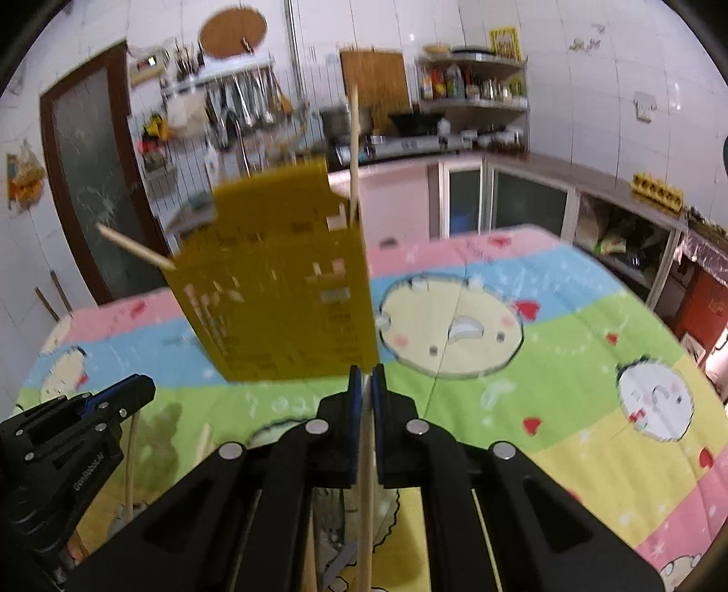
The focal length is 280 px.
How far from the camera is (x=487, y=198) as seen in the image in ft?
4.48

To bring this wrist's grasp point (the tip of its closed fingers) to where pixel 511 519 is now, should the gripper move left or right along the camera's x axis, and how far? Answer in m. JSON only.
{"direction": "right", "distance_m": 0.032}

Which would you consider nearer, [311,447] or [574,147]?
[311,447]

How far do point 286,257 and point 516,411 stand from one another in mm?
191

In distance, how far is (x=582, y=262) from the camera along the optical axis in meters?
0.29

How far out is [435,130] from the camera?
124.8 cm

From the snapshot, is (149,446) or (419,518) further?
(149,446)

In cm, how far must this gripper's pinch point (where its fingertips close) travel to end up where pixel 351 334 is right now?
7.9

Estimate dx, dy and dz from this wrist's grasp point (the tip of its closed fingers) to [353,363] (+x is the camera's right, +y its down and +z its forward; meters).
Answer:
(-0.011, 0.015, 0.095)

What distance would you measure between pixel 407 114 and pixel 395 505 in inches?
58.11

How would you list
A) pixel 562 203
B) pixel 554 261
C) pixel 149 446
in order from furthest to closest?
pixel 562 203 → pixel 554 261 → pixel 149 446

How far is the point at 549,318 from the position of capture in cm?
23.6

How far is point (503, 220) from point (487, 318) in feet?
4.46

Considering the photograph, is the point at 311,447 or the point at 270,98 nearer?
the point at 311,447

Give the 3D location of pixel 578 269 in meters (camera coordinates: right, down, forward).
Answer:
(0.272, -0.038, 0.280)

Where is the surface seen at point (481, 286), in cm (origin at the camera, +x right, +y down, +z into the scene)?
(12.9, -1.4, 29.3)

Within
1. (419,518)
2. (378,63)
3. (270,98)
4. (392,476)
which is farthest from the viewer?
(378,63)

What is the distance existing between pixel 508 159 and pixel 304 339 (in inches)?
55.81

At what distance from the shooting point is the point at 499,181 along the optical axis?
1.26 meters

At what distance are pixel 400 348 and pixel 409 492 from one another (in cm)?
12.8

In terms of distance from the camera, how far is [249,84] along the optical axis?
101.0 cm

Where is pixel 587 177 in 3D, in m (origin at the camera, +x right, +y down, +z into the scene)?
(1.014, -0.554, 0.886)

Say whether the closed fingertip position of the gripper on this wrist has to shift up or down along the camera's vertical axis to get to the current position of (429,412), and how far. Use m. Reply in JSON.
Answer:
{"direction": "down", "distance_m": 0.047}

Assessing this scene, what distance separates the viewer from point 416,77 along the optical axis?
1.40 metres

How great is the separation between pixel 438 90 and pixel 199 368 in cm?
196.1

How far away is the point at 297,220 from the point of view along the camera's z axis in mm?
229

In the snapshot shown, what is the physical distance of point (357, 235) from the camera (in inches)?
6.39
